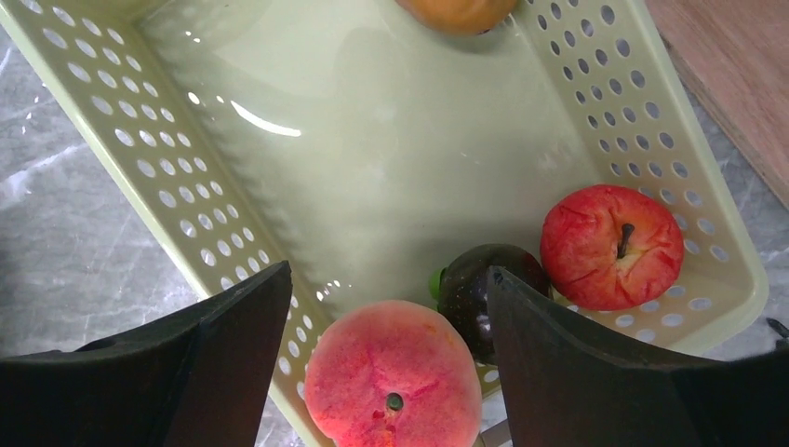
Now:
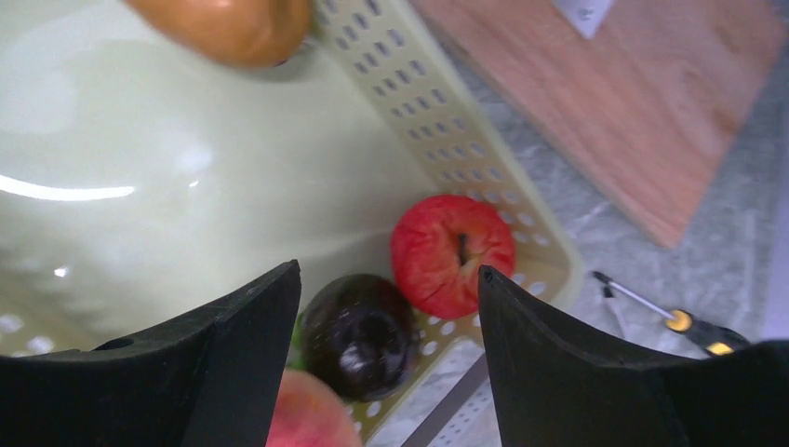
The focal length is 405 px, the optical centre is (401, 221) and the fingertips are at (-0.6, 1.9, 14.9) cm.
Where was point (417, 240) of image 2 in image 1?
[578, 221]
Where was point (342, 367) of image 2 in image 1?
[477, 321]
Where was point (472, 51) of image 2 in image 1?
[676, 45]
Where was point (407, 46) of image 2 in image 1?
[618, 23]
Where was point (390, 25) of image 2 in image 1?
[605, 1]
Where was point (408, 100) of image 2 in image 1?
[599, 83]
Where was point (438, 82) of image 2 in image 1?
[643, 63]
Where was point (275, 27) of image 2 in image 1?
out of view
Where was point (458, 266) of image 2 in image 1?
[614, 257]
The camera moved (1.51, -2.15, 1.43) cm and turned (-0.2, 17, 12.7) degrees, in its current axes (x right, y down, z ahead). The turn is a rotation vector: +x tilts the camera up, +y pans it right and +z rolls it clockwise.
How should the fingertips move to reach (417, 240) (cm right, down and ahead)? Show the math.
In image 1: (578, 221)
Lens distortion: small
With the camera's turn undone = (578, 221) rotated by (0.2, -17, -12.7) degrees = (445, 196)
Disparity in y = 196 − 240 = -44 px
Pixels from centre = 196 − 221 = -25 px
Depth = (focal length × move down − pixels from centre × move ahead) ÷ disparity = (405 × (-2.15) − (-25) × 1.43) ÷ (-44) = (-870.75 − (-35.75)) ÷ (-44) = -835 ÷ (-44) = 19.0 cm
Right of the camera = (x − centre x) × depth ÷ focal length = (417 − 401) × 19.0 ÷ 405 = 0.8 cm
Down from the camera = (y − centre y) × depth ÷ focal length = (240 − 221) × 19.0 ÷ 405 = 0.9 cm
From the fingertips = (right, down, depth) − fingertips = (0.8, 0.9, 19.0) − (-0.6, 1.9, 14.9) = (1.4, -1.0, 4.1) cm
Would closing now pinch that exact spot? no
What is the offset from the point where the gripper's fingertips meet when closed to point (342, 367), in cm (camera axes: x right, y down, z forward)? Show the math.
In image 1: (477, 321)
Lens distortion: small
With the camera's turn undone = (477, 321) rotated by (0.2, -17, -12.7) degrees = (376, 312)
Disparity in y = 312 − 367 = -55 px
Pixels from centre = 312 − 221 = 91 px
Depth = (focal length × move down − pixels from centre × move ahead) ÷ disparity = (405 × (-2.15) − 91 × 1.43) ÷ (-55) = (-870.75 − 130.13) ÷ (-55) = -1000.88 ÷ (-55) = 18.2 cm
Right of the camera = (x − centre x) × depth ÷ focal length = (342 − 401) × 18.2 ÷ 405 = -2.7 cm
Down from the camera = (y − centre y) × depth ÷ focal length = (367 − 221) × 18.2 ÷ 405 = 6.6 cm
From the fingertips = (right, down, depth) − fingertips = (-2.7, 6.6, 18.2) − (-0.6, 1.9, 14.9) = (-2.1, 4.7, 3.3) cm
Would closing now pinch that exact spot? no
